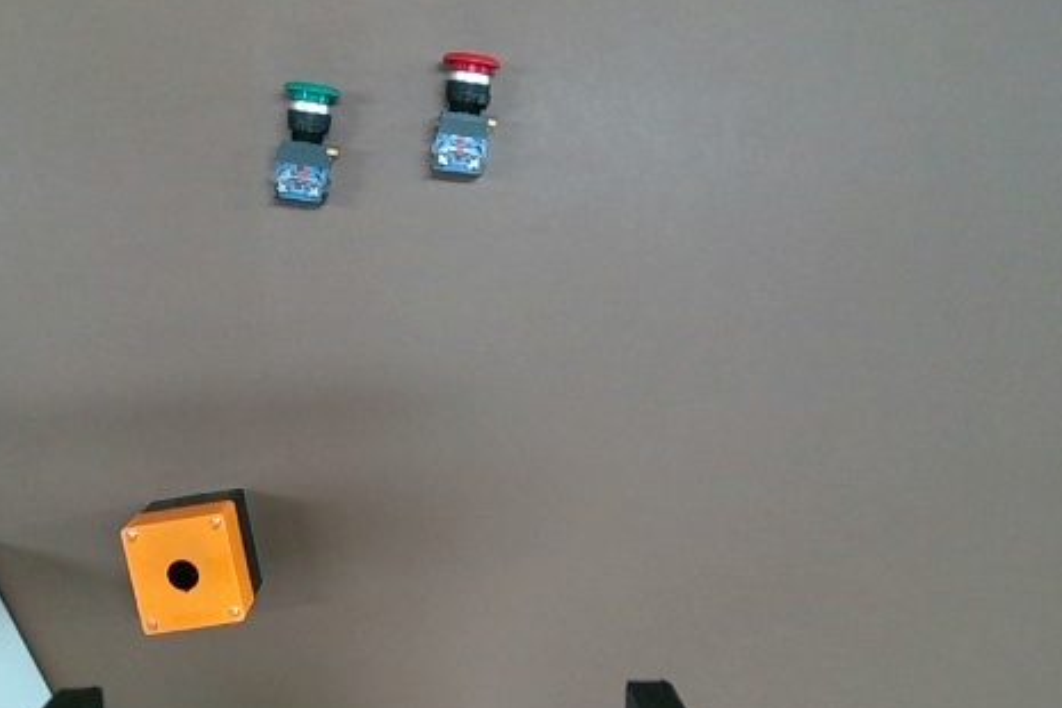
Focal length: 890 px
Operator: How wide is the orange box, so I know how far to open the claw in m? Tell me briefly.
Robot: A grasp on the orange box requires a jaw opening of about 0.083 m.
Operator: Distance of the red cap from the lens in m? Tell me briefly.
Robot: The distance from the camera to the red cap is 0.582 m.
